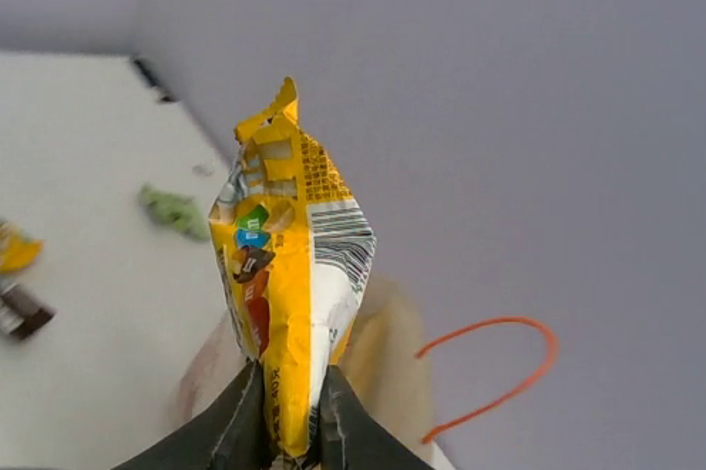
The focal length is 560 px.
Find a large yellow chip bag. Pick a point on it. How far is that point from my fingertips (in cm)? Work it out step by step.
Where the fingertips would meet: pixel (294, 378), depth ≈ 14.9 cm
Large yellow chip bag: pixel (293, 237), depth ≈ 14.5 cm
Ahead = object depth - fingertip depth = 14.5 - 14.9 = -0.4 cm
Right of the fingertips ≈ 0.0 cm
Down from the fingertips ≈ -3.7 cm
Distance = √(ahead² + right² + down²) = √((-0.4)² + 0.0² + (-3.7)²) = 3.7 cm
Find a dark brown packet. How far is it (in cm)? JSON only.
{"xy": [2, 304], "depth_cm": 54.7}
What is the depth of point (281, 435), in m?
0.126
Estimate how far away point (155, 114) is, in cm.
87.5
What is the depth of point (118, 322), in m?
0.625
